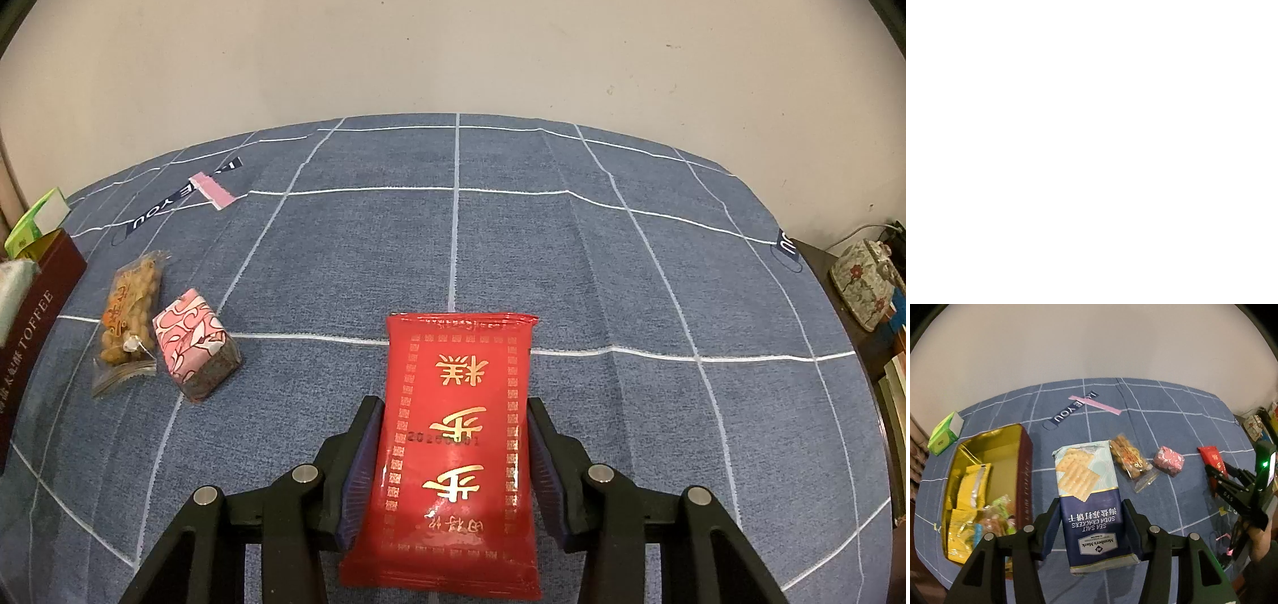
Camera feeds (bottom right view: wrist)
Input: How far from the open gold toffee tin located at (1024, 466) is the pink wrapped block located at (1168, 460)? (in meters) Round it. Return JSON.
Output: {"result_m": 0.22}
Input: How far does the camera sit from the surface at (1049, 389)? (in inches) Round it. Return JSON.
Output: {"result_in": 14}
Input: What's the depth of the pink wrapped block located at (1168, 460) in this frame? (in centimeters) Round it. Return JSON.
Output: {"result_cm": 20}
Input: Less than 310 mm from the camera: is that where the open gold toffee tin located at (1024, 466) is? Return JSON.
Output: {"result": true}
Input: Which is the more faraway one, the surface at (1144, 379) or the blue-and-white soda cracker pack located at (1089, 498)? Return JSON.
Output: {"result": "surface at (1144, 379)"}
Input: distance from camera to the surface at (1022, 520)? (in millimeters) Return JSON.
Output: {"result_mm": 149}
